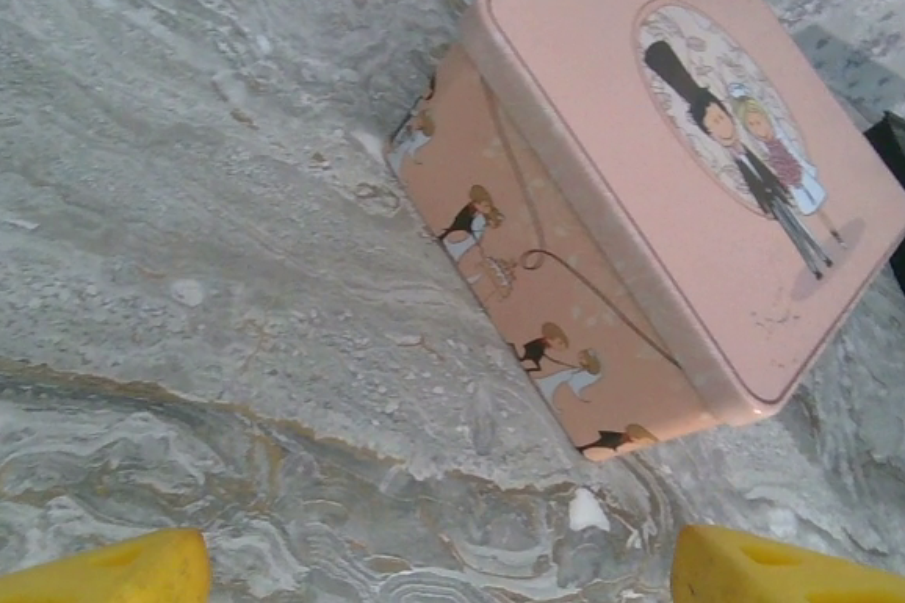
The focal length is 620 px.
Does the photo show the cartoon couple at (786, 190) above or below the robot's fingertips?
Above

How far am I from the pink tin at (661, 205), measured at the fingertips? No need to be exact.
Around 17 cm

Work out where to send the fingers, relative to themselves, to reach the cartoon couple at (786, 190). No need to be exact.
15 cm right / 1 cm up / 20 cm forward

